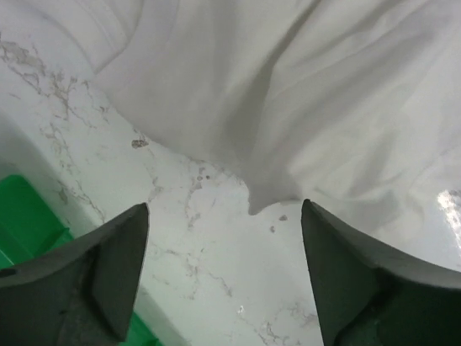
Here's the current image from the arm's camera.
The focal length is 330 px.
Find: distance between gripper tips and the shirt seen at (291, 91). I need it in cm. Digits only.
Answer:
7.9
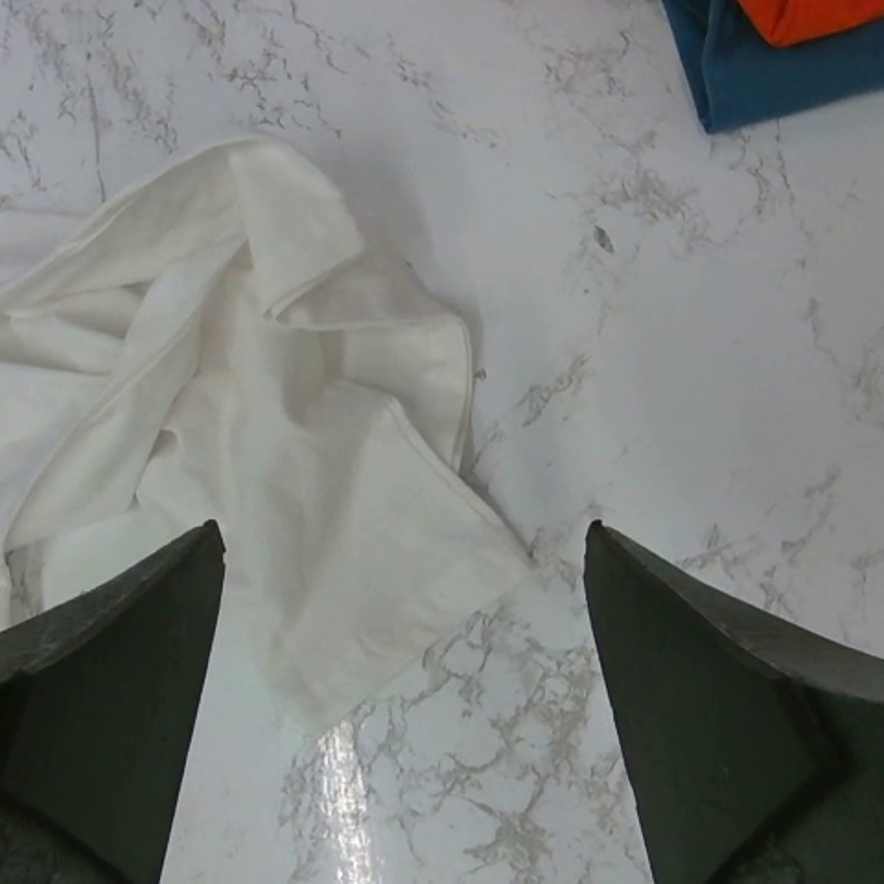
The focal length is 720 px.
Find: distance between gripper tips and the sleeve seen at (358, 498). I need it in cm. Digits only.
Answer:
17.6
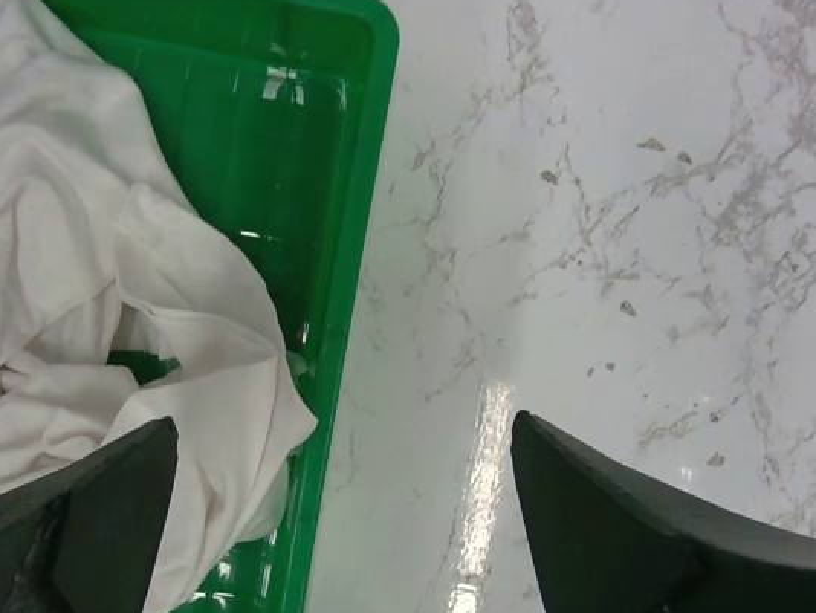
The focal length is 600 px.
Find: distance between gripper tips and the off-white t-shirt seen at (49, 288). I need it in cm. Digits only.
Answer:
17.0
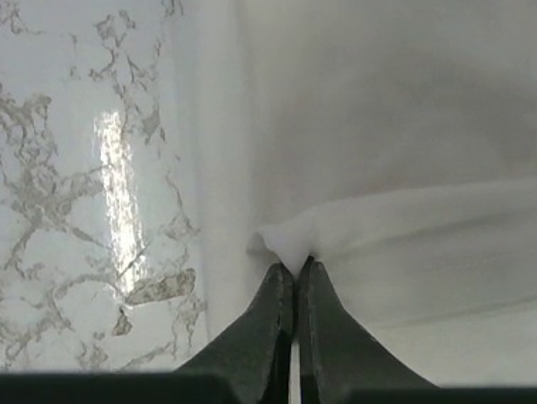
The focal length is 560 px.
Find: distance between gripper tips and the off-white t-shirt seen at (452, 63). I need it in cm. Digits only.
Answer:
9.1
